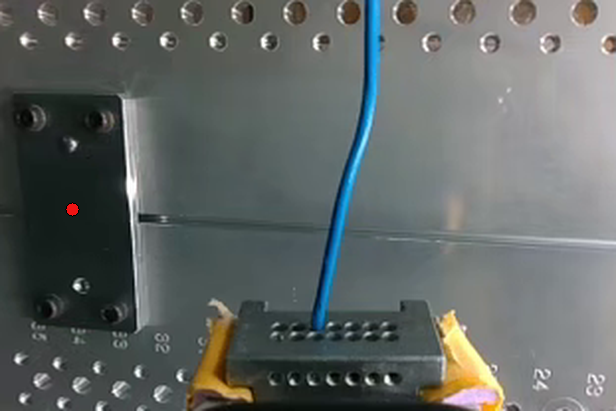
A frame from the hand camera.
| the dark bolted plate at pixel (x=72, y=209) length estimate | 10 centimetres |
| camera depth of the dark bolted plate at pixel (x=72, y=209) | 25 centimetres |
